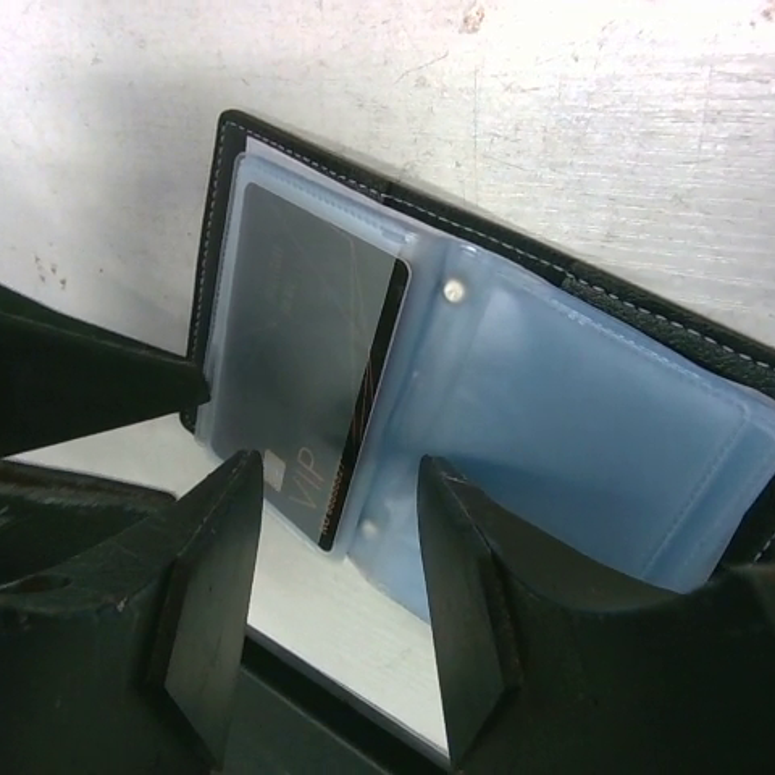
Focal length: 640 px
The grey credit card at pixel (317, 294), when compared with the card holder at pixel (675, 448) in the photo, sits on the left.
In image terms, the vertical direction the grey credit card at pixel (317, 294) must move to reach the card holder at pixel (675, 448) is down.
